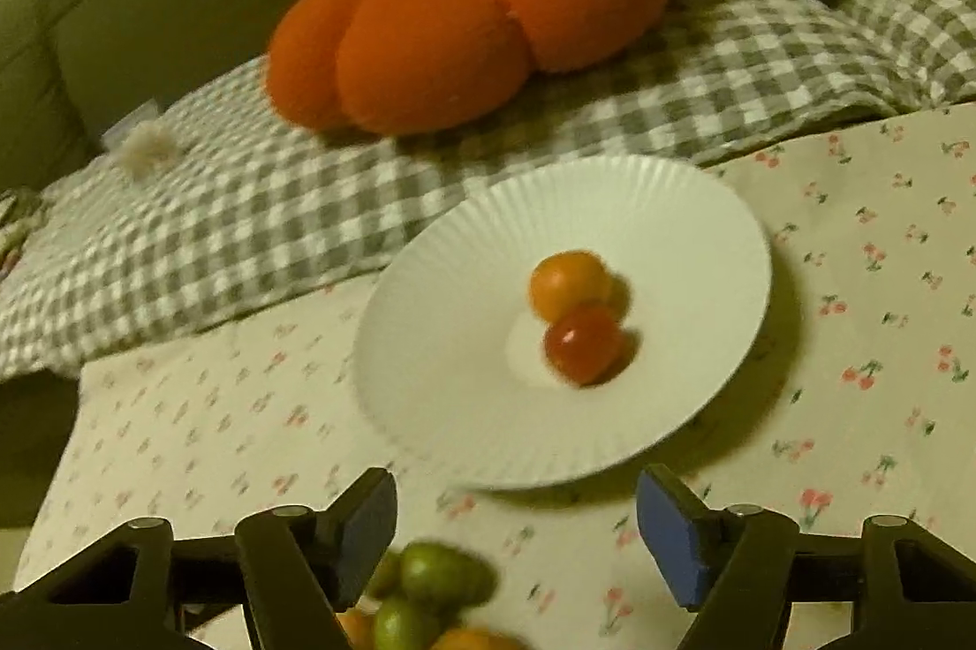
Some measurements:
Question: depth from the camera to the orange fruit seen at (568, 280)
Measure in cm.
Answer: 31.9 centimetres

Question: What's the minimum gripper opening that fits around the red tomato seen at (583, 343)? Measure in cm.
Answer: 3.6 centimetres

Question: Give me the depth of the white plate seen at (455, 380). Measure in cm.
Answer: 33.0 centimetres

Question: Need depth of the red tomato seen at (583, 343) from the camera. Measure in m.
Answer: 0.295 metres

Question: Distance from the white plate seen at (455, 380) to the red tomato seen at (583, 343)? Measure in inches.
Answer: 2.9 inches

